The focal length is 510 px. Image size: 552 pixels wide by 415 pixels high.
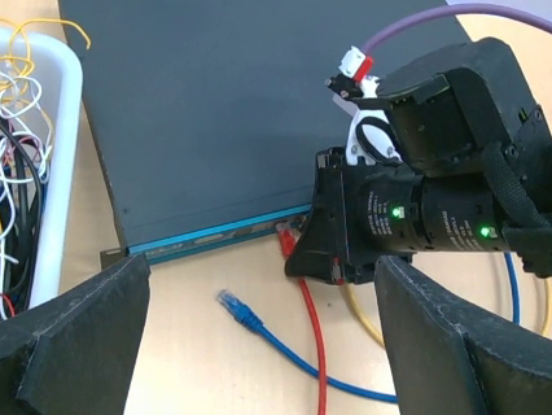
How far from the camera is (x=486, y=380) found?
73 mm

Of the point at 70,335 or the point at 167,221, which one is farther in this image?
the point at 167,221

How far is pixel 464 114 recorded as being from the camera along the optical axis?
0.25 m

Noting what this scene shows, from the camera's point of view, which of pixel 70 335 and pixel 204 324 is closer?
pixel 70 335

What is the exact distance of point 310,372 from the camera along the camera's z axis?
408 mm

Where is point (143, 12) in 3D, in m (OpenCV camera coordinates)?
(-0.126, -0.185, 0.481)

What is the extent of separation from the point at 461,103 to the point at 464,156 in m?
0.03

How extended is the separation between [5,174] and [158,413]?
0.657 ft

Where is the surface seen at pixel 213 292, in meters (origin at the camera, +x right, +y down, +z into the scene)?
(-0.052, 0.070, 0.421)

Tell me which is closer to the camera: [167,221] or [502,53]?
[502,53]

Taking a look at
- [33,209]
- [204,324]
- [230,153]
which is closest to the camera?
[33,209]

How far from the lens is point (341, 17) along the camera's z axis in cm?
54.7

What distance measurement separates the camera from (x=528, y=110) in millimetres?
260

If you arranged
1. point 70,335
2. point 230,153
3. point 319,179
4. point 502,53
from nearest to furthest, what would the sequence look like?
point 70,335 → point 502,53 → point 319,179 → point 230,153

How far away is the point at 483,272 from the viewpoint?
496 millimetres

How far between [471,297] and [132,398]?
1.035 ft

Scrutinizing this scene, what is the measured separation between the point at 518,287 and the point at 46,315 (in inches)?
19.51

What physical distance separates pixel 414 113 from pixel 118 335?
0.652ft

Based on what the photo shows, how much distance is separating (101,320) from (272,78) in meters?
0.40

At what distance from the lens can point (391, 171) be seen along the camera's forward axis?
345 mm

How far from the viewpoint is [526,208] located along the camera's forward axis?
249mm

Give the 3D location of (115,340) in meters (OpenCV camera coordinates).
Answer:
(-0.039, 0.032, 0.123)

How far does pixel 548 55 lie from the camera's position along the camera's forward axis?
0.69 metres
